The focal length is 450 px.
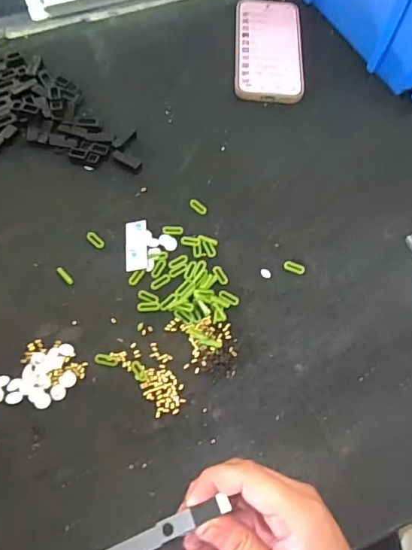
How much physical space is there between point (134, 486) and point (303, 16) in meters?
0.557

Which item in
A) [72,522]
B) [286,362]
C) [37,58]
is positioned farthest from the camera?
[37,58]

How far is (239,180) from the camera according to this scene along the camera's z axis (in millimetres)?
454

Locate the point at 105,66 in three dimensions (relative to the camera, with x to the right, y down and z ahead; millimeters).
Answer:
(-116, -242, 513)

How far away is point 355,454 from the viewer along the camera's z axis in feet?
1.151

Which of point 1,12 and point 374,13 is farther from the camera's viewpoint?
point 1,12

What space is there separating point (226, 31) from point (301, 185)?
0.801 feet

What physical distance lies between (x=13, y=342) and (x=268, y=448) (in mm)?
227

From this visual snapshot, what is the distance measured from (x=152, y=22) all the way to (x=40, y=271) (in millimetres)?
351

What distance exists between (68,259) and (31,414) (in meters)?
0.136

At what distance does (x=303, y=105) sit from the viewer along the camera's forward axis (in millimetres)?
498

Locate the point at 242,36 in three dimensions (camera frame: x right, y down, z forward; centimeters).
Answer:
(4.4, -28.5, 52.7)

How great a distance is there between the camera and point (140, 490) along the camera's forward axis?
335mm

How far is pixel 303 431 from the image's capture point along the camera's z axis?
0.357 metres

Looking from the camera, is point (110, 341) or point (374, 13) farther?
point (374, 13)

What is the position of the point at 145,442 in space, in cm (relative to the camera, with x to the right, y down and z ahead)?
(-4.7, 13.1, 34.9)

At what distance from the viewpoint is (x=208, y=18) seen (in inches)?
22.01

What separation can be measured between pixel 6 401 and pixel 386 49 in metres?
0.519

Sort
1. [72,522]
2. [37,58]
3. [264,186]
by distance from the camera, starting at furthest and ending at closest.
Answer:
[37,58], [264,186], [72,522]

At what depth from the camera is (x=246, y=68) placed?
0.508m

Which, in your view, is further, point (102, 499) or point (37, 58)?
point (37, 58)

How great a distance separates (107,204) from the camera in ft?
1.429

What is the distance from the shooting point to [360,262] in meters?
0.420
